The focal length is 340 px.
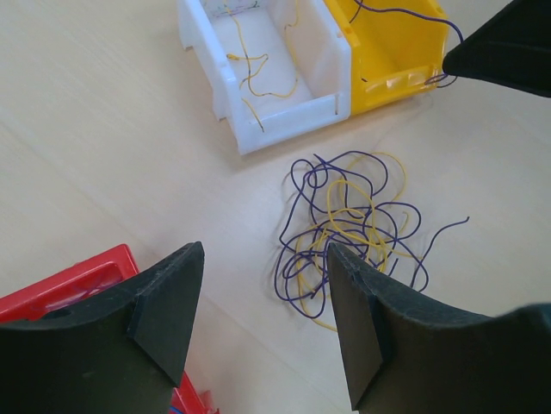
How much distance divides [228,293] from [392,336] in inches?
9.31

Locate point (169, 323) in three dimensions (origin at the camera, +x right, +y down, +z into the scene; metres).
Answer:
(-0.035, 0.035, 0.106)

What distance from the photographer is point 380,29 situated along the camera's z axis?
404mm

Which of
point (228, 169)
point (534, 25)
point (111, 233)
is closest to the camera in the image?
point (534, 25)

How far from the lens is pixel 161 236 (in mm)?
295

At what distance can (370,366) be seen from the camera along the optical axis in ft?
0.28

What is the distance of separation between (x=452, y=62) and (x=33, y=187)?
344 millimetres

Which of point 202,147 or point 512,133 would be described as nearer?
point 202,147

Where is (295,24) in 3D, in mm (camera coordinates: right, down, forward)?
(18, -192, 343)

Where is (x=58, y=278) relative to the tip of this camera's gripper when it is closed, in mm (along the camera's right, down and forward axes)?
(-127, 24, 52)

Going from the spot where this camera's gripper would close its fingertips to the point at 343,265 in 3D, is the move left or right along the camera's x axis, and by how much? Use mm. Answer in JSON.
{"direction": "right", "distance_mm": 29}

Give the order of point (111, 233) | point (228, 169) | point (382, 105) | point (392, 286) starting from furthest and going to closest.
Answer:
point (382, 105) → point (228, 169) → point (111, 233) → point (392, 286)

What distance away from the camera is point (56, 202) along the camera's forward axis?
0.937 ft

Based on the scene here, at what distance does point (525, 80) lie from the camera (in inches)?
7.91

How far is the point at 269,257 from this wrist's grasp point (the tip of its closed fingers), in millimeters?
162

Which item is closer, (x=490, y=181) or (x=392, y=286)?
(x=392, y=286)

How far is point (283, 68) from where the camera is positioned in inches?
14.56

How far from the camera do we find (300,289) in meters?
0.31

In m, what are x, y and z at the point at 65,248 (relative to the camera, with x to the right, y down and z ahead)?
(-0.177, 0.031, 0.277)

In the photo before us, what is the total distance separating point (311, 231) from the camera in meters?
0.32

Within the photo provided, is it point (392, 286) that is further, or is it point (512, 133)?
point (512, 133)

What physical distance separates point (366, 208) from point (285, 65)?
18.1 centimetres

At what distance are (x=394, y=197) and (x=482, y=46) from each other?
0.551ft

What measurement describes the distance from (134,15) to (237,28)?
0.353 ft

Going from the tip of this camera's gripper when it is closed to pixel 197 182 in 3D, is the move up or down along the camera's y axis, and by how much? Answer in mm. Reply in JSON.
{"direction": "up", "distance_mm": 44}

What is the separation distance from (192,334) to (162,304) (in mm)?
196

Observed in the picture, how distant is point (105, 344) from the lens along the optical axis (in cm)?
6.9
